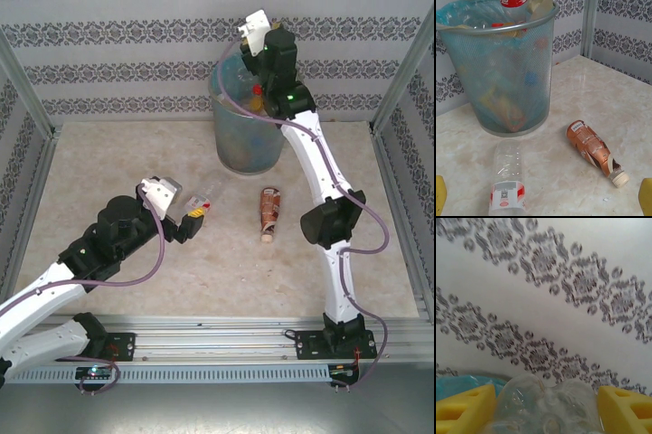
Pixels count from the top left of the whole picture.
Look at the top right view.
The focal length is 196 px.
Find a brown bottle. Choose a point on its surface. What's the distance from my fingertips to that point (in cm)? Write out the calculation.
Where the fingertips would meet: pixel (542, 186), depth ≈ 9.4 cm
Brown bottle: pixel (591, 149), depth ≈ 41.1 cm
Forward = object depth - fingertip depth = 41.1 - 9.4 = 31.7 cm
Right of the fingertips ≈ 10.6 cm
Down from the fingertips ≈ 3.7 cm
Straight-line distance = sqrt(forward^2 + right^2 + down^2) = sqrt(31.7^2 + 10.6^2 + 3.7^2) = 33.6 cm
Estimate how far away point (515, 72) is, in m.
0.377
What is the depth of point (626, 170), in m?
0.423
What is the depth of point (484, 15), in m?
0.492
